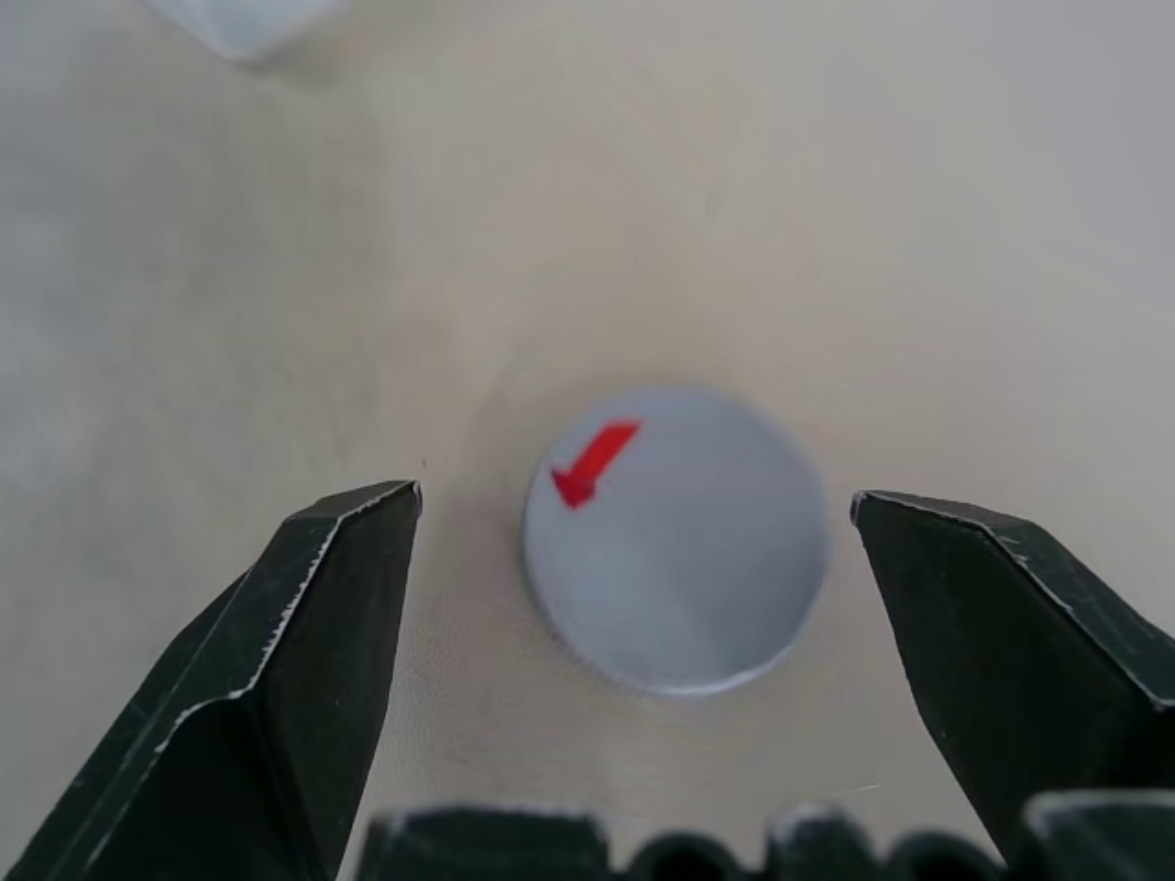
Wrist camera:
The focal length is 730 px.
Operator: For my lab report, what is the width of the lid at (678, 538)? Tell me briefly.
Robot: The physical width of the lid at (678, 538) comes out to 4.9 centimeters.
